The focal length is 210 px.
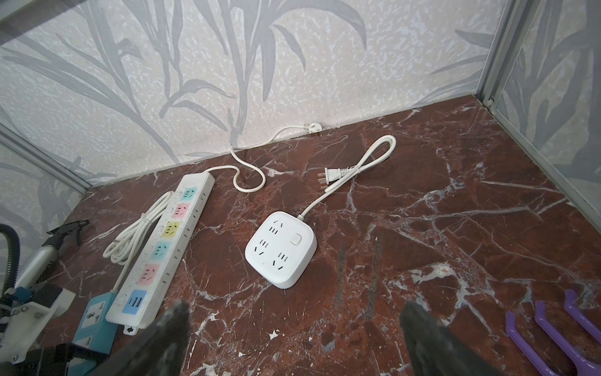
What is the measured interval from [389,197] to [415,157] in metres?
0.097

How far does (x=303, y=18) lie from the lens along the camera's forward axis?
0.394 metres

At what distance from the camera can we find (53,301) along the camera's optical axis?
302mm

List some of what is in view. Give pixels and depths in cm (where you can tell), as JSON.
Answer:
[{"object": "coiled white cord", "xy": [130, 240]}, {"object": "square socket hub", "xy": [281, 249], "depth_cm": 32.9}, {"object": "loose two-pin plug", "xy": [330, 177], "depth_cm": 40.8}]

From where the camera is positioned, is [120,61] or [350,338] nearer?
[350,338]

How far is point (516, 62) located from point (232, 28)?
53.3 cm

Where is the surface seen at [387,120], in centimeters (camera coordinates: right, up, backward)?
(21.0, 14.2, -46.9)

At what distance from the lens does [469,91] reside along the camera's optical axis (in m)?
0.461

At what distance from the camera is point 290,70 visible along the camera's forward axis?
1.514 ft

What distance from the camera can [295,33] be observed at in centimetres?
41.2

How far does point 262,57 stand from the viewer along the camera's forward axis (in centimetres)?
44.5

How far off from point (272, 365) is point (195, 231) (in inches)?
11.24

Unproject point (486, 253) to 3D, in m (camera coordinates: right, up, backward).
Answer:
(0.250, -0.076, -0.272)

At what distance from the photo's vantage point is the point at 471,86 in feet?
1.502

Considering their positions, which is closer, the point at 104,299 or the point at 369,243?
the point at 369,243

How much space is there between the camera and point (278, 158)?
1.663ft

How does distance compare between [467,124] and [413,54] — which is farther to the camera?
[413,54]

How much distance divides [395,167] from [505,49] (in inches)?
11.19
